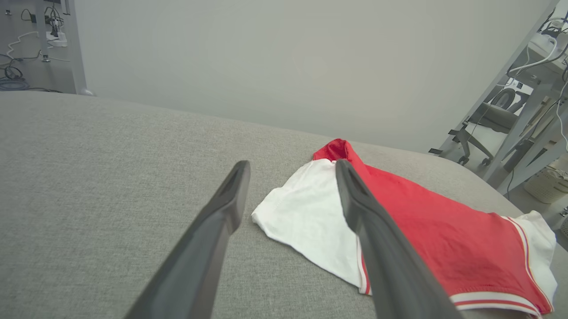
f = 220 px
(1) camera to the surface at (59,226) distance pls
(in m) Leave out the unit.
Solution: 0.166
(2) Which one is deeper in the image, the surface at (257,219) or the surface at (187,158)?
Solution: surface at (187,158)
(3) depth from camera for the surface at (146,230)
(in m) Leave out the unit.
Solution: 0.185
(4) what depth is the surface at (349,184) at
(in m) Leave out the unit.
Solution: 0.086
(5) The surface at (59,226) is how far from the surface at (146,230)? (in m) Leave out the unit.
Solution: 0.065
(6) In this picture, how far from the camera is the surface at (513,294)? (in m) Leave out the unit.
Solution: 0.205
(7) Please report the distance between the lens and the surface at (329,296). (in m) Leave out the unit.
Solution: 0.187
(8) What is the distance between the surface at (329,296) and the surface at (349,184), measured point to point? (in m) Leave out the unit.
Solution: 0.153
